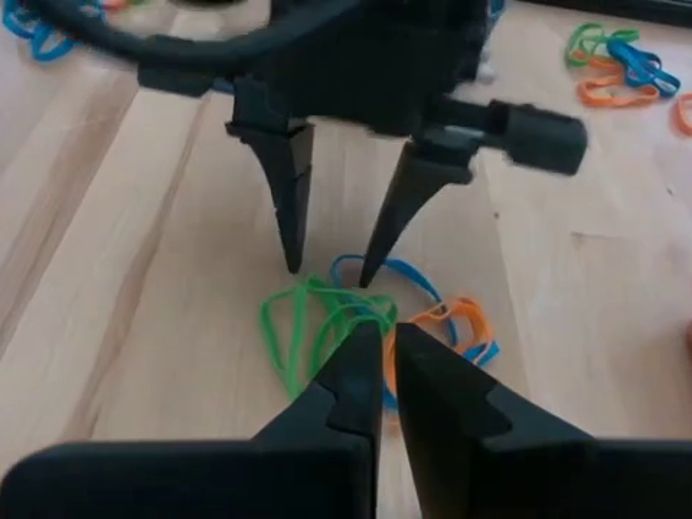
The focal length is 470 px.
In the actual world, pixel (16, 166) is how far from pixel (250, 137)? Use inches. 6.2 in.
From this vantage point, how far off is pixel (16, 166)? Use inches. 10.0 in.
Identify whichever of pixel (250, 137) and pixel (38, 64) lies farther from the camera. Pixel (38, 64).
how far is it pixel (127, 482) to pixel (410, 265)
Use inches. 8.6 in.
